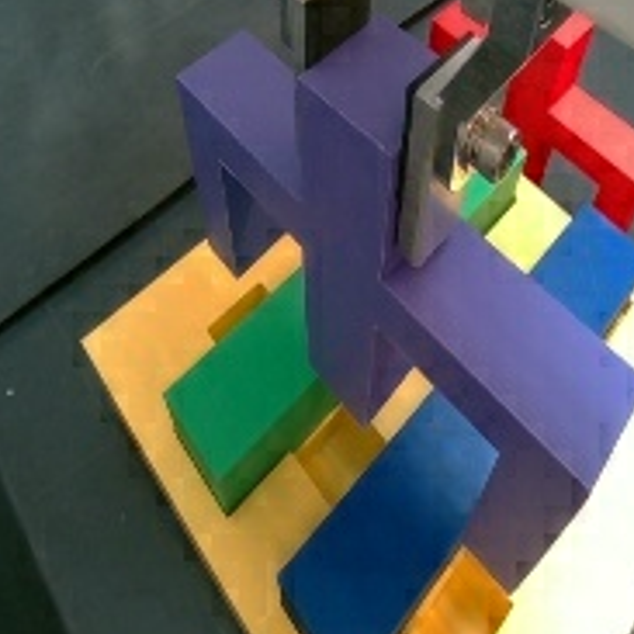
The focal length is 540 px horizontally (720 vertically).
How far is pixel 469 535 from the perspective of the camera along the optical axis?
179mm

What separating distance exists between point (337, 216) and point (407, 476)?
3.59 inches

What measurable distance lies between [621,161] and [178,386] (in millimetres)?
254

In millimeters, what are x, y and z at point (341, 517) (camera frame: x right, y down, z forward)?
(9, 54, 197)

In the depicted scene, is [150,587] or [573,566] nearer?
[573,566]

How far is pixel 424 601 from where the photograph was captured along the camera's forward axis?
20.3 cm

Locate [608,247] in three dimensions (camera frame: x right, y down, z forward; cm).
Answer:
(13.8, -2.5, 25.0)

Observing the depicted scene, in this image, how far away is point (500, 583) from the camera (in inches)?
6.97

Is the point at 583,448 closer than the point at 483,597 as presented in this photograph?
Yes

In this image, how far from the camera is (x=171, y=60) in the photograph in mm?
357

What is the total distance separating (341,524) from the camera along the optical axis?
0.196 meters

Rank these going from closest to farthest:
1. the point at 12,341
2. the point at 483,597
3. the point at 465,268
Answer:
the point at 465,268 < the point at 483,597 < the point at 12,341

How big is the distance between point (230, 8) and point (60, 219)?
6.14 inches

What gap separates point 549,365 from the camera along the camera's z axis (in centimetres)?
13.4

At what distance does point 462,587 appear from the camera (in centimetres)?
24.5

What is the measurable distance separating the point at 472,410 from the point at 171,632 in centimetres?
18.3

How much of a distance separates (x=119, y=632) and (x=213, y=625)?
4.3 centimetres

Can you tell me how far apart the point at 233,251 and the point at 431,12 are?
13.26 inches

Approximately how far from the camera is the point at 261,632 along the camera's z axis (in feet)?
0.681

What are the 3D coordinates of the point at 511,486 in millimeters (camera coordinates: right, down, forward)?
(52, 34, 144)

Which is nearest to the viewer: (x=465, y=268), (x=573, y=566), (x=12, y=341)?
(x=465, y=268)

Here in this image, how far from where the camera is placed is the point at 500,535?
162 millimetres
